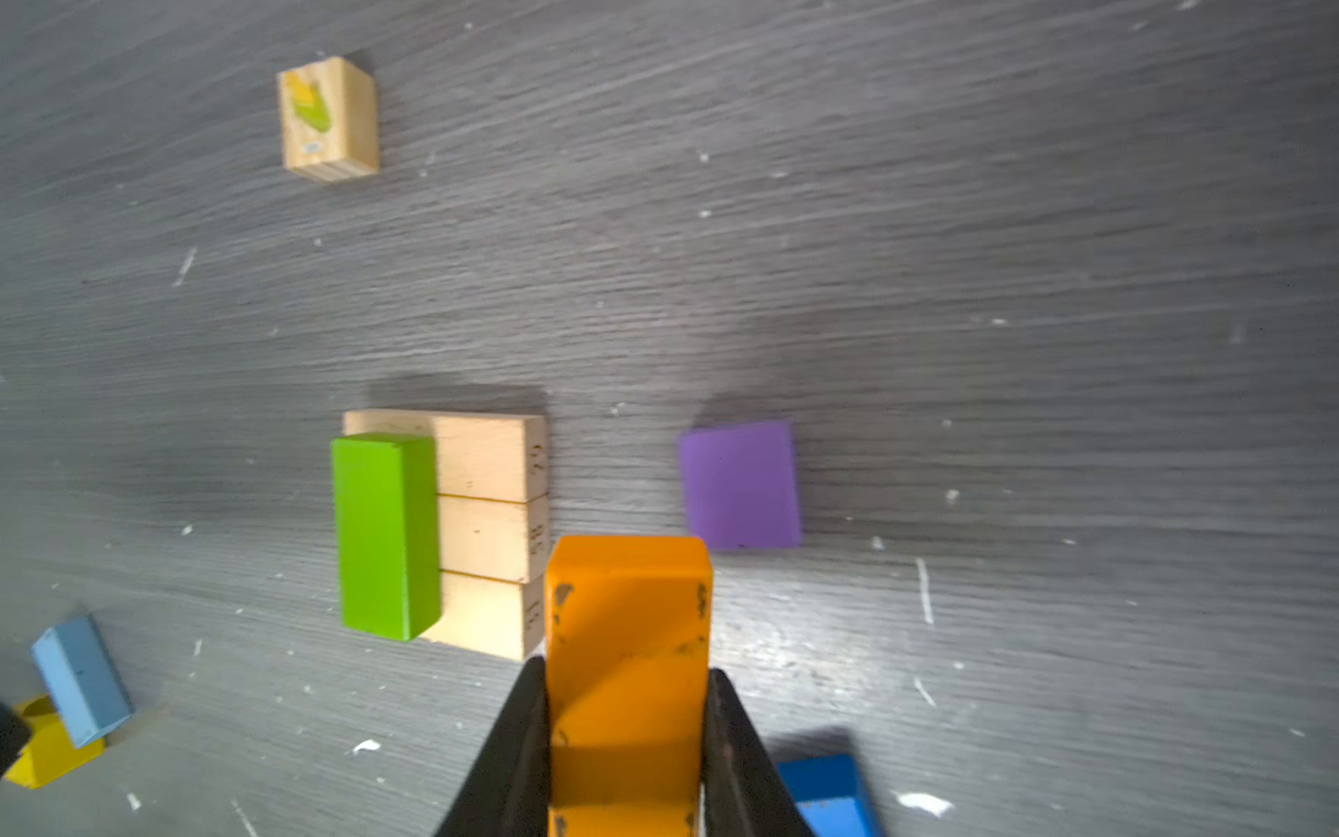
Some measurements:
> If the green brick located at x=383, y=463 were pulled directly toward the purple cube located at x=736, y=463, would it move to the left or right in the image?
right
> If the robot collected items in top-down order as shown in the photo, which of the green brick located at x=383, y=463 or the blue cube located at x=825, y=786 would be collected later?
the blue cube
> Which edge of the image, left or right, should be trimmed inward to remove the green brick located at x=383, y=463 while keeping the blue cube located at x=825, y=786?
left
